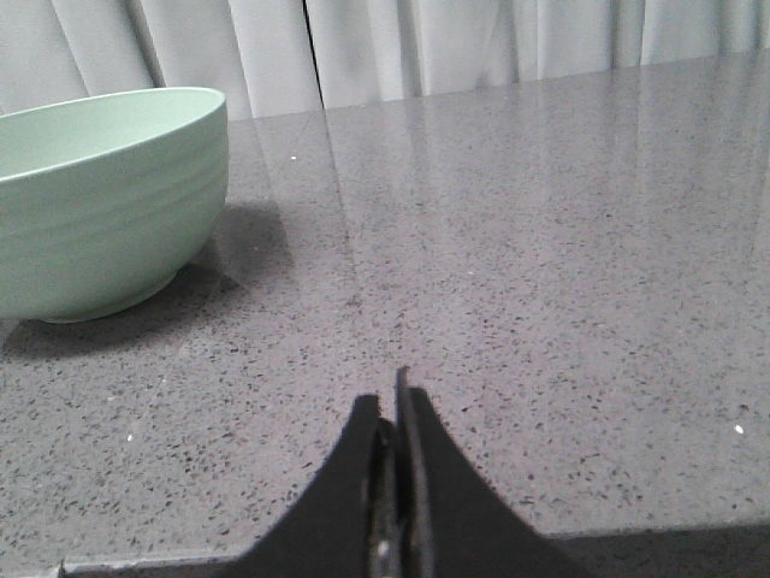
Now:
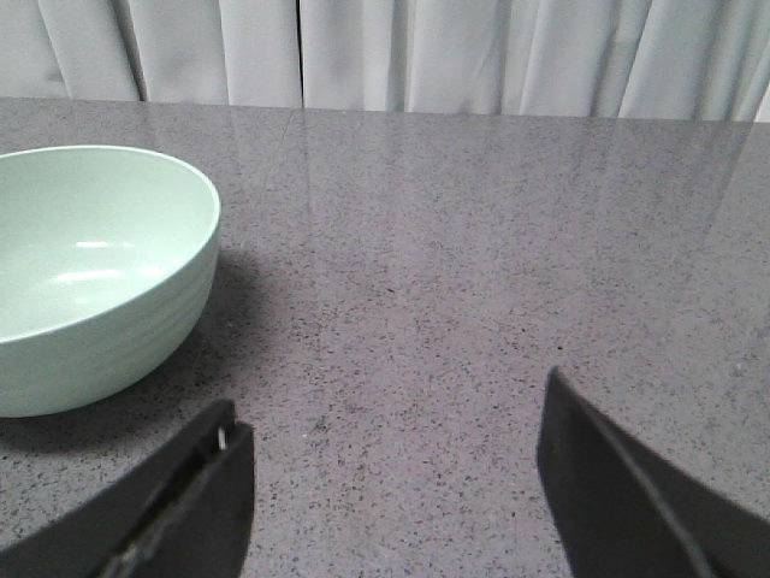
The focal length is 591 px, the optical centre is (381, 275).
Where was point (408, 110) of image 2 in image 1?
[425, 94]
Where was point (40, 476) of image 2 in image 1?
[60, 373]
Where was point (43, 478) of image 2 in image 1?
[63, 374]
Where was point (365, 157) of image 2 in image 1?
[385, 127]
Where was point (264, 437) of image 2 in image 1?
[292, 318]
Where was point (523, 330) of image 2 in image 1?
[566, 209]
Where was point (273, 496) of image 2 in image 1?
[304, 357]
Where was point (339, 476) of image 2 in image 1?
[375, 334]
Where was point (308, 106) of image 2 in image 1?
[327, 106]
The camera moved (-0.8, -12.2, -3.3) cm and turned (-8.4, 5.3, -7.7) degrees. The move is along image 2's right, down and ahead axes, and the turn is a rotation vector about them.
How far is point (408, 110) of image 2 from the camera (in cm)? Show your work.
Match in image 1: (425, 94)
Lens distortion: small
Without the rotation = (425, 94) rotated by (8.4, -5.3, 7.7) degrees = (402, 0)
Disparity in y = 0 − 110 = -110 px
Pixels from centre = 0 − 275 = -275 px
Depth = (focal length × move down − pixels from centre × move ahead) / disparity = (591 × (-12.2) − (-275) × (-3.3)) / (-110) = (-7210.2 − 907.5) / (-110) = -8117.7 / (-110) = 73.8 cm
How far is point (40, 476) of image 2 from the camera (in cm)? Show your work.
Match in image 1: (60, 373)
Lens distortion: small
Without the rotation = (60, 373) rotated by (8.4, -5.3, 7.7) degrees = (-17, 239)
Disparity in y = 239 − 476 = -237 px
Pixels from centre = 239 − 275 = -36 px
Depth = (focal length × move down − pixels from centre × move ahead) / disparity = (591 × (-12.2) − (-36) × (-3.3)) / (-237) = (-7210.2 − 118.8) / (-237) = -7329 / (-237) = 30.9 cm
